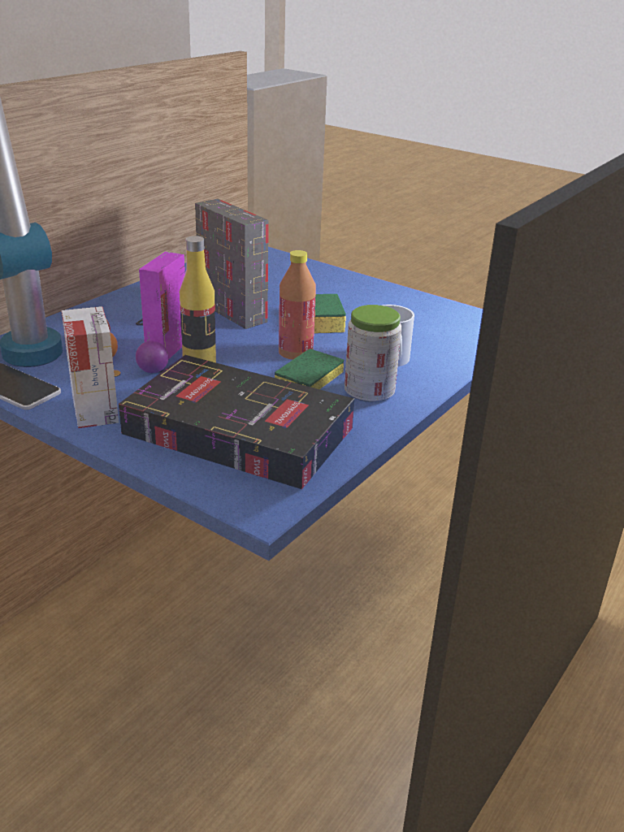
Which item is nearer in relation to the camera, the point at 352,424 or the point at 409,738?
the point at 352,424

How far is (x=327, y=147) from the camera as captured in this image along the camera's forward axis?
18.669ft

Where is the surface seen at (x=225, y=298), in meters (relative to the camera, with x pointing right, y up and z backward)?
(-0.172, 0.233, -1.649)

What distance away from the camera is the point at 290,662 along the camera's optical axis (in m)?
1.767

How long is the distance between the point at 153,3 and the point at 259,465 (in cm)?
548.3

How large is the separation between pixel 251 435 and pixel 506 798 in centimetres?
86.0

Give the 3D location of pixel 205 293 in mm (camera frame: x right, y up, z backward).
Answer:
(-180, 208, -1412)

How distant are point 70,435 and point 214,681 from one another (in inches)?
27.50

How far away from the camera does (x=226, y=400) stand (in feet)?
4.192

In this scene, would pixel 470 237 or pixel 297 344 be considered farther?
pixel 470 237

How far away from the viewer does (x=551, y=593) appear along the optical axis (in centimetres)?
135.0

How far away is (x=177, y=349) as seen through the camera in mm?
1535

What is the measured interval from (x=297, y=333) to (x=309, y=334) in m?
0.026

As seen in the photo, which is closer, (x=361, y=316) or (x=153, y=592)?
(x=361, y=316)

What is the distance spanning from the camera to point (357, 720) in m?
1.647

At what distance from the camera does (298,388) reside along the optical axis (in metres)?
1.319

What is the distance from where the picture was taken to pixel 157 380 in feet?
4.347

